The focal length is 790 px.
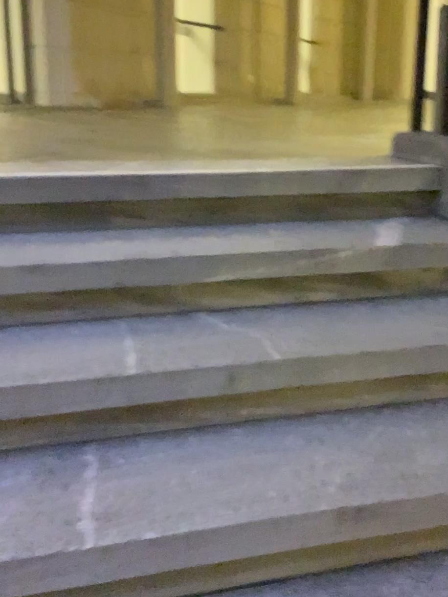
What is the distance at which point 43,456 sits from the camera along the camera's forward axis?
1.51 metres

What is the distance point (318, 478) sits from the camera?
144cm

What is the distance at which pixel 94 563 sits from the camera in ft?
4.15

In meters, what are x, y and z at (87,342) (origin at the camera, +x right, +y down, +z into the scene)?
(-0.29, 0.09, 1.70)

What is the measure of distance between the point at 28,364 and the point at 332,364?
616mm

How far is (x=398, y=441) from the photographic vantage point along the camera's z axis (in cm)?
157

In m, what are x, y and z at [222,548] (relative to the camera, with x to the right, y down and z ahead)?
(0.00, 0.41, 1.32)

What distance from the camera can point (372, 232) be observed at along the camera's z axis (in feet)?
6.69

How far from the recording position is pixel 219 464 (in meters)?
1.49

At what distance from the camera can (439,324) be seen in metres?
1.81

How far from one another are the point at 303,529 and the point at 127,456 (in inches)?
14.4

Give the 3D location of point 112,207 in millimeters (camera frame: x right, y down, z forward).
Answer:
(-300, -247, 2142)

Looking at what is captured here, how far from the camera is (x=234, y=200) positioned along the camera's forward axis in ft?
7.16

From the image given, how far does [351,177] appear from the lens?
224cm

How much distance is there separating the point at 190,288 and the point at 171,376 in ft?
1.21
